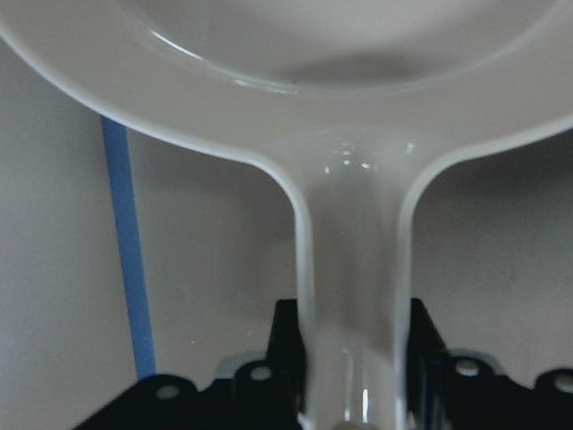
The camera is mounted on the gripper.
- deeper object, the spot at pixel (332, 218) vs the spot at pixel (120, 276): spot at pixel (120, 276)
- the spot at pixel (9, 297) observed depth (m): 0.25
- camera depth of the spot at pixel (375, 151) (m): 0.14
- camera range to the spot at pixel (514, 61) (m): 0.16
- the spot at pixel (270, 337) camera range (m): 0.13
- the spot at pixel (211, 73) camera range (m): 0.18
